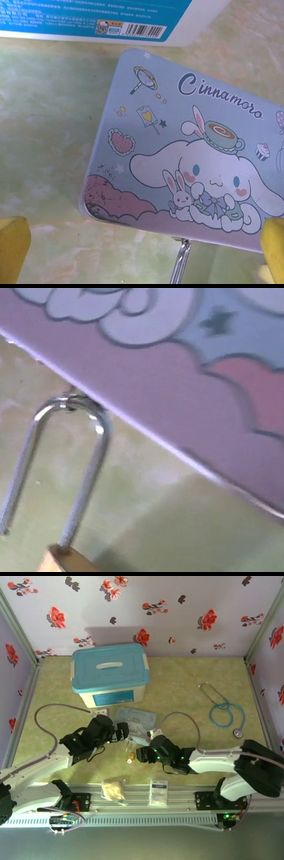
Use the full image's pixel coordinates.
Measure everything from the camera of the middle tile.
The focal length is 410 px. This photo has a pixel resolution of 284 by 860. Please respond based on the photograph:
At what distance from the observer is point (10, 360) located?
21.2cm

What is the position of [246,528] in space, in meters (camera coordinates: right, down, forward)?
(0.033, 0.032, 0.129)

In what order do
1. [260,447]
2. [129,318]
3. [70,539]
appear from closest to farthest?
[260,447]
[129,318]
[70,539]

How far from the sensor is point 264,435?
2.35 inches

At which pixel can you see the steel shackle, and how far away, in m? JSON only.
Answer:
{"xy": [91, 483], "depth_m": 0.162}

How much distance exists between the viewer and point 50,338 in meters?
0.089

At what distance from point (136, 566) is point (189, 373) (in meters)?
0.093

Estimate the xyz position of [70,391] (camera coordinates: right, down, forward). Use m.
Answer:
(-0.031, -0.017, 0.185)

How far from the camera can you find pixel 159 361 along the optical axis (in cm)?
7.4

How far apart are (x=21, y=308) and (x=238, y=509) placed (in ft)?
0.285

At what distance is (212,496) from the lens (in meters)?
0.138

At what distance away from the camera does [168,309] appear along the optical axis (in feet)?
0.252

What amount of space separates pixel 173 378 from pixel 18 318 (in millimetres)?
45

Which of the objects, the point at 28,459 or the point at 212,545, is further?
the point at 28,459

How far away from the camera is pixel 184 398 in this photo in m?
0.068

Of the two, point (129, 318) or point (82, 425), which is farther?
point (82, 425)

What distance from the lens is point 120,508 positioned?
15.3 centimetres
